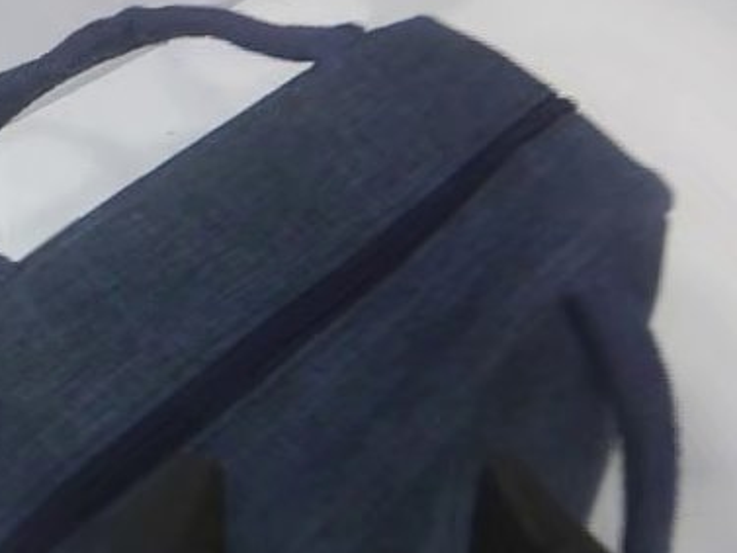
Give me the depth of the surface at 145,446.
A. 271 millimeters
B. 181 millimeters
B
How much greater is the camera distance to the surface at 712,542 than to the bag at 294,305?
A. 323 millimeters
B. 118 millimeters
C. 71 millimeters
D. 195 millimeters
D
Let me know the depth of the surface at 173,507.
A. 100 millimeters
B. 889 millimeters
C. 429 millimeters
D. 207 millimeters
A
The surface at 630,135 vs the surface at 530,446: how much deeper into the scene is the first?
A. 290 millimeters
B. 508 millimeters
A
Assess if the surface at 694,34 is at a larger distance from the camera than the surface at 710,374.
A. Yes
B. No
A
